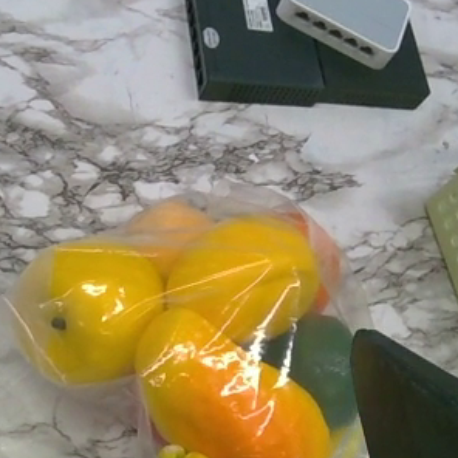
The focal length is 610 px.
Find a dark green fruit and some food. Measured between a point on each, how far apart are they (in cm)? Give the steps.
Dark green fruit: at (311, 352), depth ≈ 31.6 cm
Food: at (85, 300), depth ≈ 28.1 cm
Difference across the image ≈ 11.5 cm
Depth difference = 31.6 - 28.1 = 3.5 cm
Straight-line distance = √(difference across the image² + depth difference²) = √(11.5² + 3.5²) = 12.0 cm
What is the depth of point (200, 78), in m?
0.48
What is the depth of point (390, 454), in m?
0.12
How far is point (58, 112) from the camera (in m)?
0.45
